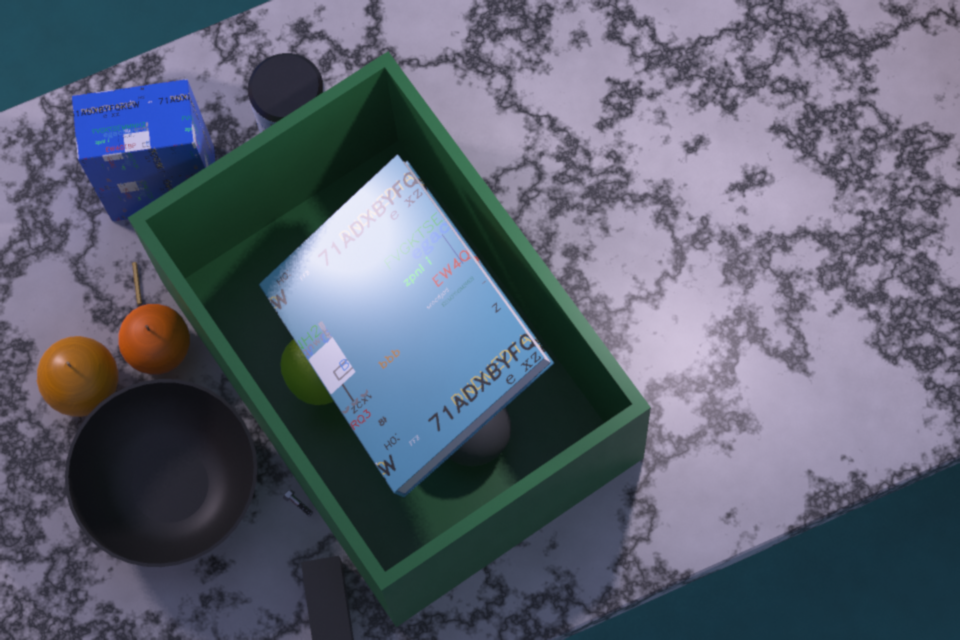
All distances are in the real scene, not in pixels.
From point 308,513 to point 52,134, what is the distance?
1.426ft

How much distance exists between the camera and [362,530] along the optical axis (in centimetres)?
199.4

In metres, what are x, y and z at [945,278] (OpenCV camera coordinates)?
(0.414, -0.037, 2.046)

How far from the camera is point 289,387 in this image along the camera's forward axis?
6.419ft

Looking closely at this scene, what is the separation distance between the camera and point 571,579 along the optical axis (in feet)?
6.489

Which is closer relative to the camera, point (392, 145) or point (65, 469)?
point (65, 469)

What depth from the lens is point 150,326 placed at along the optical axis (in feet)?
6.556

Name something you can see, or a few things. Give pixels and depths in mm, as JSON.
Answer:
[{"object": "box", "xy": [140, 143], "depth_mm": 1944}, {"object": "bolt", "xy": [297, 502], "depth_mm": 1999}]

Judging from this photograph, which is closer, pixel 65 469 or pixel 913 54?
pixel 65 469

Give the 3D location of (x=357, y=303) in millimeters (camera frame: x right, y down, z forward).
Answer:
(-101, -14, 1908)

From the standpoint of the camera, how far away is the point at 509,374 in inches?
71.60

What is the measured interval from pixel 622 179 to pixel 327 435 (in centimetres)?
35.4

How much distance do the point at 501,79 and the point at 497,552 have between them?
44.7 centimetres

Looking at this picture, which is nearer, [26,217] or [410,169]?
[410,169]

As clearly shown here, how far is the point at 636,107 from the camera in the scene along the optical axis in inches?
82.89

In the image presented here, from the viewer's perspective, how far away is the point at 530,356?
181.4 centimetres

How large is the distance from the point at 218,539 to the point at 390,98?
409mm

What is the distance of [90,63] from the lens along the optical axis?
3011 millimetres
